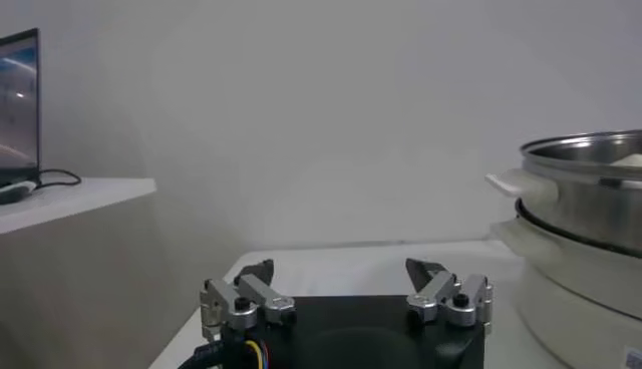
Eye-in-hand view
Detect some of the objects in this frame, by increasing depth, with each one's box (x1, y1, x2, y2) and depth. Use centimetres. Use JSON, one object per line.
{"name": "stainless steel steamer basket", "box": [487, 130, 642, 257], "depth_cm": 28.1}
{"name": "white electric steamer pot", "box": [487, 130, 642, 369], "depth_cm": 29.5}
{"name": "computer mouse", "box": [0, 180, 37, 205], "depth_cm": 42.4}
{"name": "black laptop", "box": [0, 29, 40, 187], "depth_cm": 56.9}

